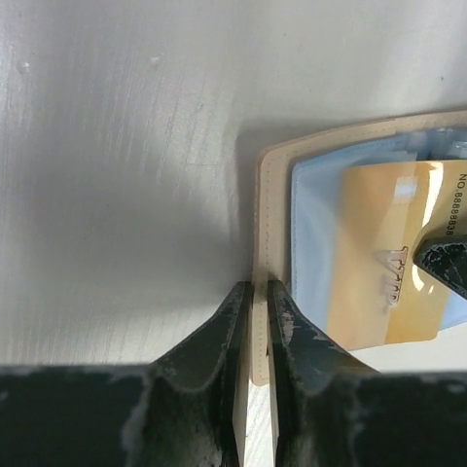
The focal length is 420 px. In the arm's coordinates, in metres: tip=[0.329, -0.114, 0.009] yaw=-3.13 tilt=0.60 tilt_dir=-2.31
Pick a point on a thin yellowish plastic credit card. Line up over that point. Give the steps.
Thin yellowish plastic credit card: at (389, 243)
Where the gripper would land: (255, 284)
Offset right in the image ≈ 0.051 m
Offset up in the image ≈ 0.009 m
Image right, in the arm's axes = (cos(yaw), sin(yaw)) = (cos(-3.13), sin(-3.13)) = (-1.000, -0.012)
Image up, in the arm's axes = (-sin(yaw), cos(yaw)) = (0.012, -1.000)
Move = offset right × image right + offset up × image up = 0.051 × (-1.000, -0.012) + 0.009 × (0.012, -1.000) = (-0.051, -0.010) m
Target = tip + move = (0.329, -0.114) + (-0.051, -0.010) = (0.278, -0.124) m
Distance to move = √((-0.051)² + (-0.010)²) = 0.052 m
Already lined up (within 0.02 m)? 0.052 ≥ 0.02, so no
